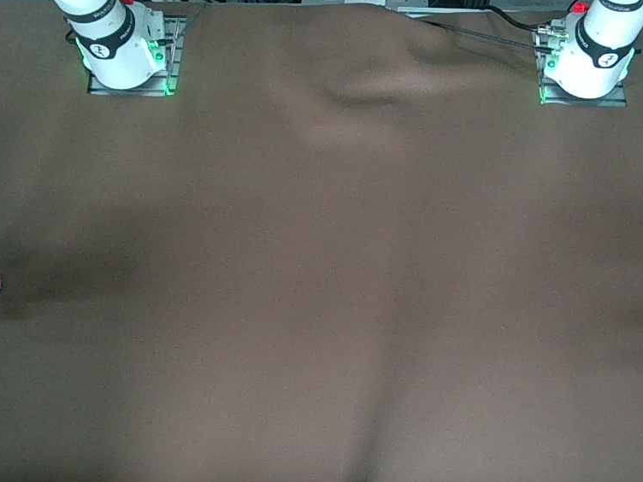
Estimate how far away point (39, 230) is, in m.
1.147
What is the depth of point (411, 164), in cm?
118.9
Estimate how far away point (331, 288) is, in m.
1.105
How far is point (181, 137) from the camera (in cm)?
121.7
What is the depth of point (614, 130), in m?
1.218
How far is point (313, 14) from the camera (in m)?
1.308
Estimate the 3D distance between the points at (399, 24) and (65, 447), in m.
1.115
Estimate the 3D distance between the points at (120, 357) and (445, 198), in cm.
72.0
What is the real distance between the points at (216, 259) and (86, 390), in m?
0.345
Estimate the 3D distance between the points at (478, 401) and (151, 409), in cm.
60.5
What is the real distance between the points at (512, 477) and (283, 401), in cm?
43.5
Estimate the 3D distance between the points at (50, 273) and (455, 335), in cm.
81.3
